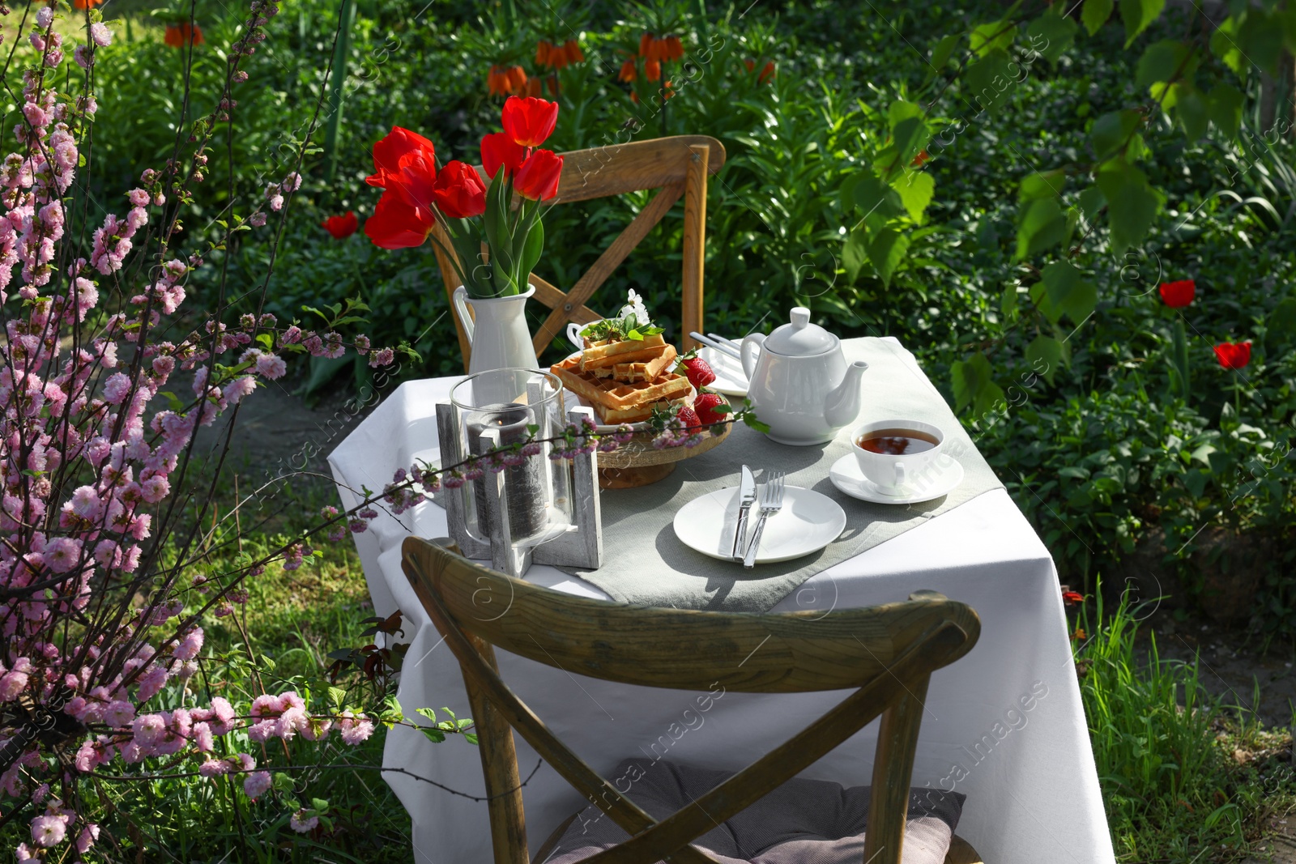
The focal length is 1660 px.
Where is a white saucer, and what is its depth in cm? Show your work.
Pixel: (778, 534)
Edges: (675, 526), (846, 524)
Size in the image = sqrt((846 - 675)^2 + (526 - 524)^2) = 171 px
Physical size ≈ 20.1 cm
Depth = focal length * physical size / size in the image = 1660 * 20.1 / 171 = 195.1 cm
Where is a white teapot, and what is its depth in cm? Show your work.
Pixel: (801, 381)
Edges: (775, 329), (829, 440)
Size in the image = sqrt((829 - 775)^2 + (440 - 329)^2) = 123 px
Physical size ≈ 15.7 cm
Depth = focal length * physical size / size in the image = 1660 * 15.7 / 123 = 211.9 cm
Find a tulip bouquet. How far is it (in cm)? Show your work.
Pixel: (471, 197)
Edges: (364, 226), (561, 171)
Size in the image = sqrt((561 - 364)^2 + (226 - 171)^2) = 205 px
Physical size ≈ 24.8 cm
Depth = focal length * physical size / size in the image = 1660 * 24.8 / 205 = 200.8 cm
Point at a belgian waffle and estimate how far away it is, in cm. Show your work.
Pixel: (621, 393)
Edges: (550, 371), (687, 395)
Size in the image = sqrt((687 - 550)^2 + (395 - 371)^2) = 139 px
Physical size ≈ 17.4 cm
Depth = focal length * physical size / size in the image = 1660 * 17.4 / 139 = 207.8 cm
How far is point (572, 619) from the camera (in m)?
1.463
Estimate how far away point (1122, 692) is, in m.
2.553
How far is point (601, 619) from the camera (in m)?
1.455
